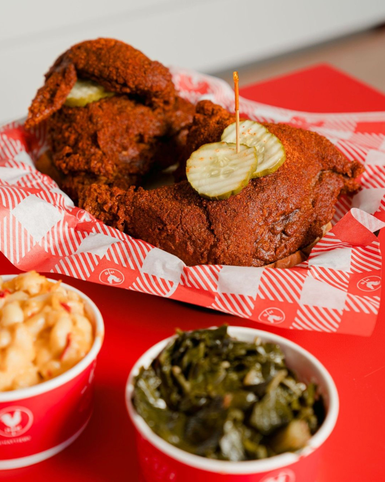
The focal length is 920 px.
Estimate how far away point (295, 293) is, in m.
0.536
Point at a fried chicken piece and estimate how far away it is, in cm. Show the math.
Location: (241, 214)
Opposite edges: (93, 214), (357, 181)
Span in the image = √((357 - 93)² + (214 - 181)²) = 266 px
Actual span ≈ 17.0 cm
Depth = focal length · actual span / span in the image = 920 · 17.0 / 266 = 58.8 cm
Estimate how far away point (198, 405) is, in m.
0.429
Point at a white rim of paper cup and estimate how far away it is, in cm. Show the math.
Location: (247, 463)
Opposite edges: (131, 418), (338, 407)
Span in the image = √((338 - 131)² + (418 - 407)²) = 207 px
Actual span ≈ 9.4 cm
Depth = focal length · actual span / span in the image = 920 · 9.4 / 207 = 41.8 cm
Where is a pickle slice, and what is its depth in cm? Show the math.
Location: (220, 169)
Opposite edges: (188, 179), (257, 159)
Span in the image = √((257 - 188)² + (179 - 159)²) = 72 px
Actual span ≈ 4.5 cm
Depth = focal length · actual span / span in the image = 920 · 4.5 / 72 = 57.5 cm
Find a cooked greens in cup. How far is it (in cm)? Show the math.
Location: (226, 397)
Opposite edges: (135, 378), (323, 418)
Span in the image = √((323 - 135)² + (418 - 378)²) = 192 px
Actual span ≈ 9.0 cm
Depth = focal length · actual span / span in the image = 920 · 9.0 / 192 = 43.1 cm
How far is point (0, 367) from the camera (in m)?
0.442
